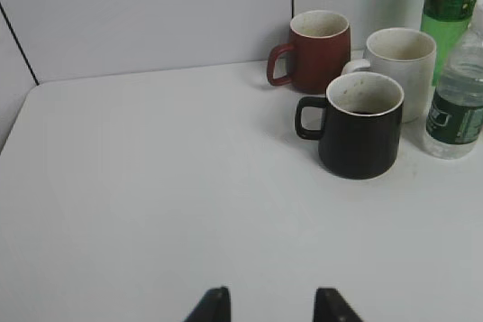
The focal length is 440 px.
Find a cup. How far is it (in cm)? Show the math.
Position in the image: (357, 135)
Edge pixels: (295, 117), (399, 129)
Size in the image = sqrt((399 - 295)**2 + (129 - 117)**2) = 105 px
Actual size ~ 11.4 cm
Depth = focal length * actual size / size in the image = 440 * 11.4 / 105 = 47.8 cm
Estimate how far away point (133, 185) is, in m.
0.506
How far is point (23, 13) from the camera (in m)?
0.604
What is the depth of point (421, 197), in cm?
47.2
